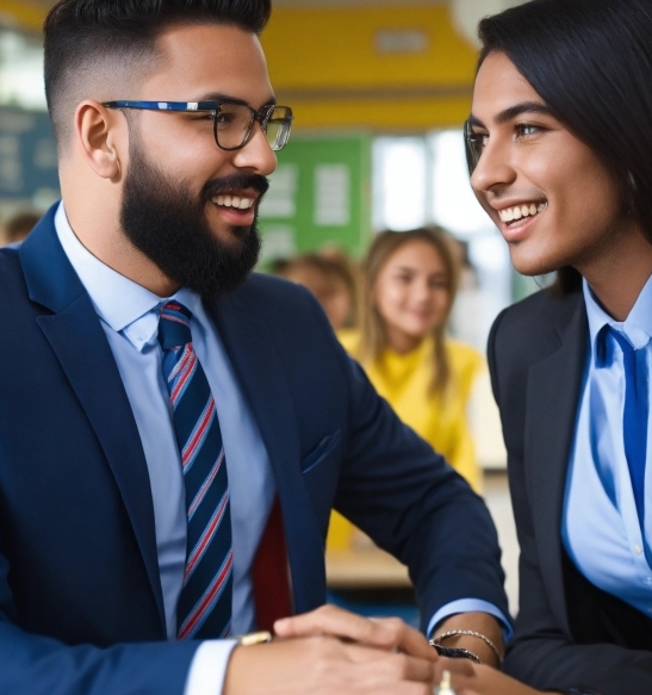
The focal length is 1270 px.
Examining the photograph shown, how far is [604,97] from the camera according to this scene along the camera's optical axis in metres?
1.61

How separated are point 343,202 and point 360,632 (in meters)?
10.0

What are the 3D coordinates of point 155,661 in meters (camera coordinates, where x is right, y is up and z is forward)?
(-0.17, -0.32, 1.31)

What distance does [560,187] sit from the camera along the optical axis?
5.49 ft

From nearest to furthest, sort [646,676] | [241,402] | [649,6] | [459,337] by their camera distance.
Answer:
[646,676]
[649,6]
[241,402]
[459,337]

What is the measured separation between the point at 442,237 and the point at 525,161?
3125mm

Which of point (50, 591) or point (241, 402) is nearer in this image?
point (50, 591)

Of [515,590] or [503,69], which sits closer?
[503,69]

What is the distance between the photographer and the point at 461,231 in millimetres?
11169

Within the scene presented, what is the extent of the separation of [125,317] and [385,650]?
27.3 inches

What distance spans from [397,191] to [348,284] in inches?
212

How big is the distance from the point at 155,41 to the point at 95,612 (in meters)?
0.83

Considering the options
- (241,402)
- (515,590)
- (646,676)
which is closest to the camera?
(646,676)

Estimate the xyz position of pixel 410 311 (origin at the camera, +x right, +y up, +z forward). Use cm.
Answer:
(31, 13, 463)

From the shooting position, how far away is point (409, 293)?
15.2ft

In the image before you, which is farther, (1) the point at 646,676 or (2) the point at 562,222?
(2) the point at 562,222

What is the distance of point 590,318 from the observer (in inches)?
70.6

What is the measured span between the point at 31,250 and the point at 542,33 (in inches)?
30.6

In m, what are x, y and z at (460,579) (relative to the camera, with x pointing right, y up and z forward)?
(0.20, -0.35, 1.90)

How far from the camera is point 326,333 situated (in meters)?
2.15

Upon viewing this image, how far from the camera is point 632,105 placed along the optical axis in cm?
160

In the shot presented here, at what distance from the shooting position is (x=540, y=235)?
1.70 m

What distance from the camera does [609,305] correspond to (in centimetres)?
177
